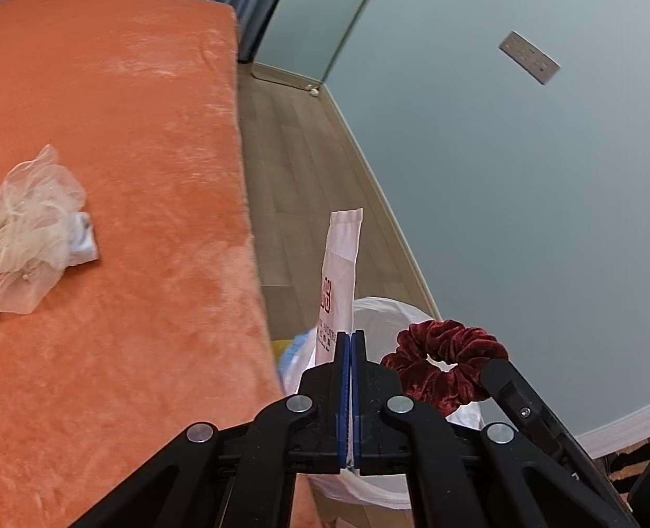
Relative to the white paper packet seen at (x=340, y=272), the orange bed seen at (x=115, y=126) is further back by twenty-six centimetres.
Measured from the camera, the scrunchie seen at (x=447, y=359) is eighteen centimetres away.
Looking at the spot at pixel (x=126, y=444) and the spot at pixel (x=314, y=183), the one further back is the spot at pixel (x=314, y=183).
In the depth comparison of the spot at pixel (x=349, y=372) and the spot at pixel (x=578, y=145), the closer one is the spot at pixel (x=349, y=372).
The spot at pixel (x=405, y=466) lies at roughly six centimetres from the camera.
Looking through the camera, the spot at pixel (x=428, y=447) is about six centimetres away.
